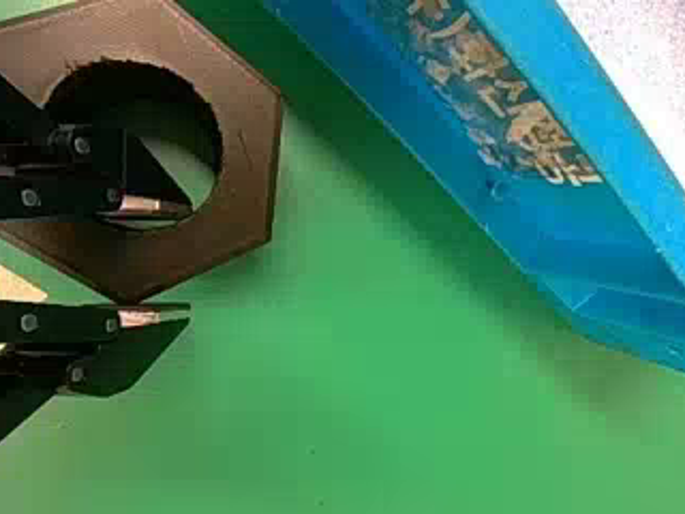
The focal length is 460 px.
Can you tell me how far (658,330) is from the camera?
0.623ft

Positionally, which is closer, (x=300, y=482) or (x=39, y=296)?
(x=39, y=296)

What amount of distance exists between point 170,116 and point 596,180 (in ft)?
0.574

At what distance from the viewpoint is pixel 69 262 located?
0.142 m

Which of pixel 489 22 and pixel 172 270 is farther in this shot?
pixel 172 270

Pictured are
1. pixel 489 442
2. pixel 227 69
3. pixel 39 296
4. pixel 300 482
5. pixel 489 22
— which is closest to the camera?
pixel 489 22

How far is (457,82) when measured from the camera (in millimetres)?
181

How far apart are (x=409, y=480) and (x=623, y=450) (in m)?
0.154

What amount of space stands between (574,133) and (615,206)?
2.33 inches

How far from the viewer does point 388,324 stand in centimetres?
23.7

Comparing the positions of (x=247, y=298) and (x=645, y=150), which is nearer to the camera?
(x=645, y=150)

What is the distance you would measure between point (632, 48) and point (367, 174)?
15.9 cm

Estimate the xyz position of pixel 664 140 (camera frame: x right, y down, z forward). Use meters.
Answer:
(0.179, -0.065, 0.243)

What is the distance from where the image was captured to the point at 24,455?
20.1 centimetres

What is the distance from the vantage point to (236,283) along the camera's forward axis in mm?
216

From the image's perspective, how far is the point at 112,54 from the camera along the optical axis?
139 mm

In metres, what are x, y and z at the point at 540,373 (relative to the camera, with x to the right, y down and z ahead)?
(0.117, 0.069, 0.264)

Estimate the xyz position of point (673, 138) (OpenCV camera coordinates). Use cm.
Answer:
(18.6, -6.7, 24.5)

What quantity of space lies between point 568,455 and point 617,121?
0.230 metres

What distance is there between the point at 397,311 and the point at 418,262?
0.028 metres

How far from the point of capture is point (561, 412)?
271mm

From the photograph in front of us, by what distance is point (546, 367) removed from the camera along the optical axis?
265 mm

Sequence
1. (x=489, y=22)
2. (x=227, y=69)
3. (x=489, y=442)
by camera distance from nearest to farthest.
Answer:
(x=489, y=22) < (x=227, y=69) < (x=489, y=442)
